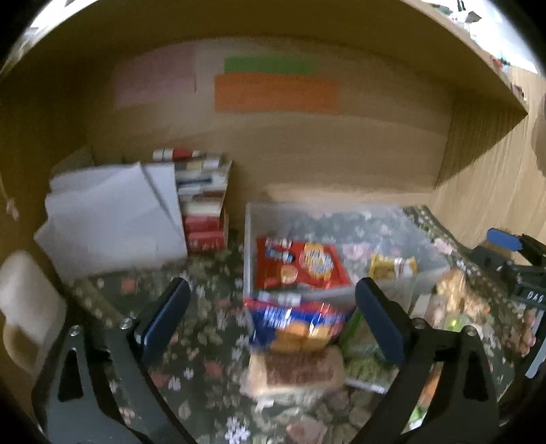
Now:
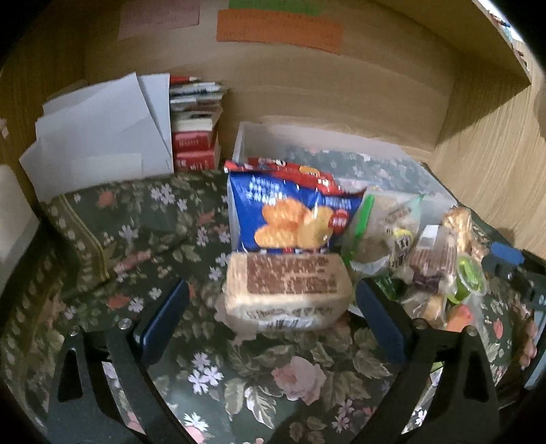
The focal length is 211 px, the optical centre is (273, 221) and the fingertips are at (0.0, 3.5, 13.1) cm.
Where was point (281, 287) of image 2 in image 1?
[292, 379]
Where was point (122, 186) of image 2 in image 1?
[142, 275]
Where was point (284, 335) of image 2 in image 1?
[295, 402]
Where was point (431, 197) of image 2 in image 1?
[423, 274]
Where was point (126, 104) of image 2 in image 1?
[135, 194]
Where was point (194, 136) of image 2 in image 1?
[204, 221]
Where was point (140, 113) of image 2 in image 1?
[150, 203]
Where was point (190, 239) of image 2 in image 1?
[211, 322]
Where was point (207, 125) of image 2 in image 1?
[216, 210]
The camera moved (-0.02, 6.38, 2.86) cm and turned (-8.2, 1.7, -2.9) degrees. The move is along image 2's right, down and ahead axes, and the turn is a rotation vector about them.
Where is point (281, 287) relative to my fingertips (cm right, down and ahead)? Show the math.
Match in image 1: (292, 379)
Lens distortion: too large to triangulate
Depth ≈ 11.0 cm
Right of the camera = (x − centre x) × depth ÷ focal length = (281 − 273) × 11.0 ÷ 211 = 0.4 cm
Down from the camera = (y − centre y) × depth ÷ focal length = (287 − 221) × 11.0 ÷ 211 = 3.4 cm
Offset = (right, down, depth) − fingertips = (0.4, 3.4, 11.0) − (0.0, 3.5, 13.1) = (0.4, -0.1, -2.1) cm
Between the fingers? yes
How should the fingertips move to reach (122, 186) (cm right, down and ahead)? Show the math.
Match in image 1: (142, 275)
Lens distortion: too large to triangulate
Depth ≈ 18.5 cm
Right of the camera ≈ -16.5 cm
Down from the camera ≈ -3.8 cm
Offset = (right, down, depth) − fingertips = (-16.5, -3.8, 18.5) − (0.0, 3.5, 13.1) = (-16.5, -7.3, 5.4) cm
Between the fingers? no
